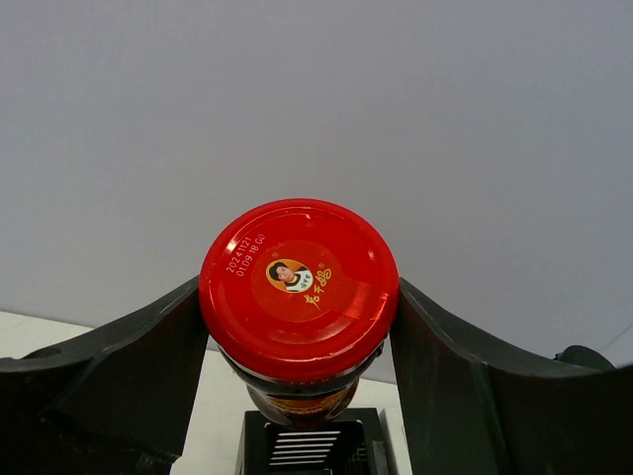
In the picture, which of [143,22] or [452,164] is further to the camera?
[452,164]

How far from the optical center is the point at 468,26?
23.5 cm

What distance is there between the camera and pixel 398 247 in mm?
351

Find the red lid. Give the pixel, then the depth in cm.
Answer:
(299,288), 11.9 cm

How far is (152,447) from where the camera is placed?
0.097 m

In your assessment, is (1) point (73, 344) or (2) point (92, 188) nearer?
(1) point (73, 344)

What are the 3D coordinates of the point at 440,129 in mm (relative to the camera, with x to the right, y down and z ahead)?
(89, -82, 277)

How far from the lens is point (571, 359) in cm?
20.1

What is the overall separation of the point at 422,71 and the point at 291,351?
218 millimetres

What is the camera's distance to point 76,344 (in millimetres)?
83

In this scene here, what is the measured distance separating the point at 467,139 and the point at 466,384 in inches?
9.57

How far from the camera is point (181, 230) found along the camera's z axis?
0.358 meters

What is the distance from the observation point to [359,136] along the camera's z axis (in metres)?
0.286

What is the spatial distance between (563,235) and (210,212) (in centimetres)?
30.5

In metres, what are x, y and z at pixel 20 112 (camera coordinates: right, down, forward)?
(-0.229, -0.101, 0.296)

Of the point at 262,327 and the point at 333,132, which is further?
the point at 333,132

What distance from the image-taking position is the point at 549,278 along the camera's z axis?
14.11 inches

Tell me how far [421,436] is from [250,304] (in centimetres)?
6.1
